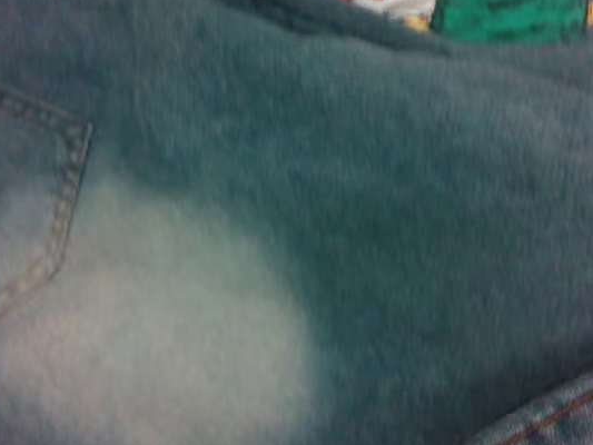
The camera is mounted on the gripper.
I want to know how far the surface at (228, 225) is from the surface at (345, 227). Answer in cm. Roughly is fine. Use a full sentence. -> The 3D distance between the surface at (228, 225) and the surface at (345, 227) comes to 5 cm.
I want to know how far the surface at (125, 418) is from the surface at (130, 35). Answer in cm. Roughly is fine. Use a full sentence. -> The 3D distance between the surface at (125, 418) and the surface at (130, 35) comes to 15 cm.
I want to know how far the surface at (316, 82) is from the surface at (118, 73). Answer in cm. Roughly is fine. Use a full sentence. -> The 3D distance between the surface at (316, 82) and the surface at (118, 73) comes to 9 cm.
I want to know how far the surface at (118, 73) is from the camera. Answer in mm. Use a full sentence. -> In camera coordinates, the surface at (118, 73) has a depth of 277 mm.
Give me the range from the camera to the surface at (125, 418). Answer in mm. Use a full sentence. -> Looking through the camera, the surface at (125, 418) is about 243 mm away.
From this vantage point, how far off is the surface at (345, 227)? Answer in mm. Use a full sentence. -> The depth of the surface at (345, 227) is 243 mm.
